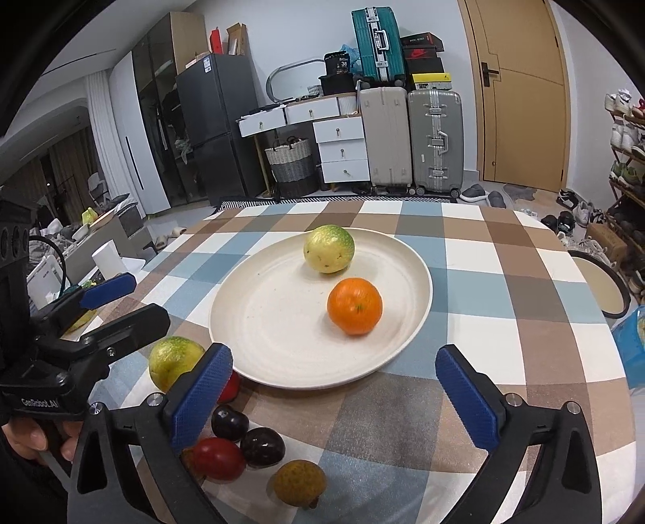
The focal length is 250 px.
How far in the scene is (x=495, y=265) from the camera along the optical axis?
25.3 centimetres

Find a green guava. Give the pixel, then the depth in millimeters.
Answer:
(173, 361), 155 millimeters

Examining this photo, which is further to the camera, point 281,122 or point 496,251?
point 281,122

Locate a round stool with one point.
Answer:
[600,282]

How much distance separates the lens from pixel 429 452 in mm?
122

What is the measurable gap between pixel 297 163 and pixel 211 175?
96.4cm

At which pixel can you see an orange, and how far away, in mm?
(354, 306), 198 mm

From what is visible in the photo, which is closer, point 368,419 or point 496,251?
point 368,419

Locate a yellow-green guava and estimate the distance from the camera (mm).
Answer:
(328, 249), 259 mm

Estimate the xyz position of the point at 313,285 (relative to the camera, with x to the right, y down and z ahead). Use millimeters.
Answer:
(-23, 8, 272)

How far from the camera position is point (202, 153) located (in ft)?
6.509

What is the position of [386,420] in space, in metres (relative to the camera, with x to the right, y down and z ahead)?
(0.036, 0.098, 0.148)

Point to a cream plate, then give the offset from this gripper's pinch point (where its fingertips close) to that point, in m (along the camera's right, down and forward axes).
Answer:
(273,322), offset (-0.060, 0.007, 0.105)

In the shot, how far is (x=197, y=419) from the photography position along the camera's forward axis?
0.068 meters

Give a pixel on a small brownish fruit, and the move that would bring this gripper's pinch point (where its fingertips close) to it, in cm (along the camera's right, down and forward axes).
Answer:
(300,483), offset (-1.9, 7.4, -3.1)

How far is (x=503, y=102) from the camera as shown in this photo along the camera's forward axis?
1385mm

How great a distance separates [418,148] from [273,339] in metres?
1.768

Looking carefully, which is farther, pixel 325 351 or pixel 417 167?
pixel 417 167

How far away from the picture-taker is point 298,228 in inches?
16.47

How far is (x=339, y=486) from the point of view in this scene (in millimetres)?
114

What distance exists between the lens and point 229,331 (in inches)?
8.57

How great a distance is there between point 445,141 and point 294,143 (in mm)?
1201

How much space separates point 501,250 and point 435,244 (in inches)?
3.74
